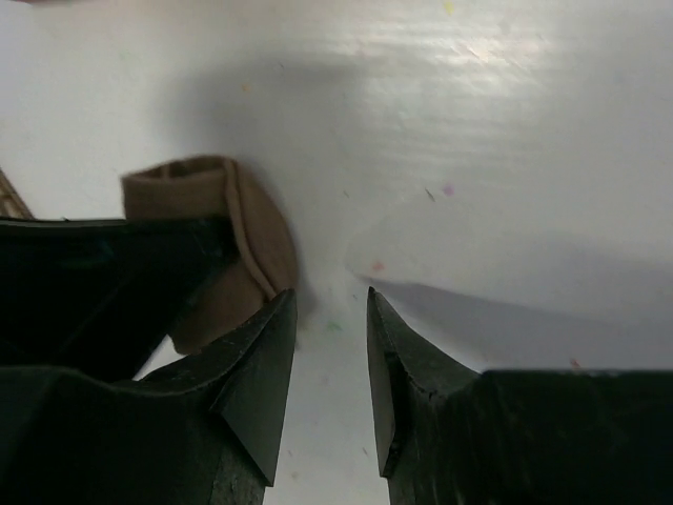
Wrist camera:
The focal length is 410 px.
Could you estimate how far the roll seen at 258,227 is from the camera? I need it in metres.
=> 0.171 metres.
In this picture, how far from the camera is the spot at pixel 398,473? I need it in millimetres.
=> 70 millimetres.
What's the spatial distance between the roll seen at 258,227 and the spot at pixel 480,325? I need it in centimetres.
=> 9.4 centimetres.
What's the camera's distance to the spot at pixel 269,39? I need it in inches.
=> 6.1 inches.
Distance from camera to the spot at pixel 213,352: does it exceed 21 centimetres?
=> No.
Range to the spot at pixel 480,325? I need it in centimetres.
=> 14.1 centimetres.
